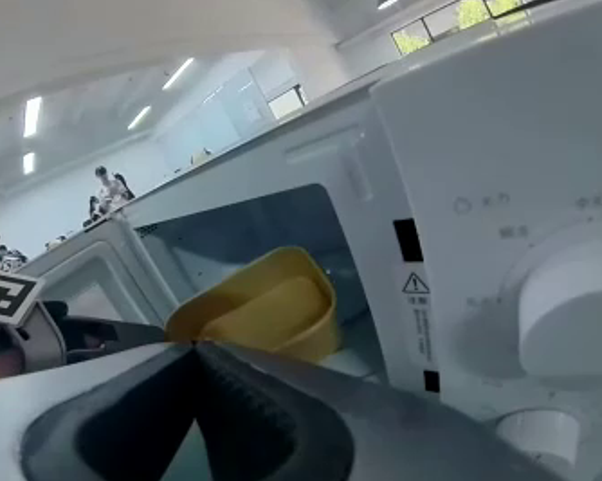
- Point to any container. Answer "absent" if you can't see it.
= (256, 299)
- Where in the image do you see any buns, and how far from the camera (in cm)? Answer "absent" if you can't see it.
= absent
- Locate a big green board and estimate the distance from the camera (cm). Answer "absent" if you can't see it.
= absent
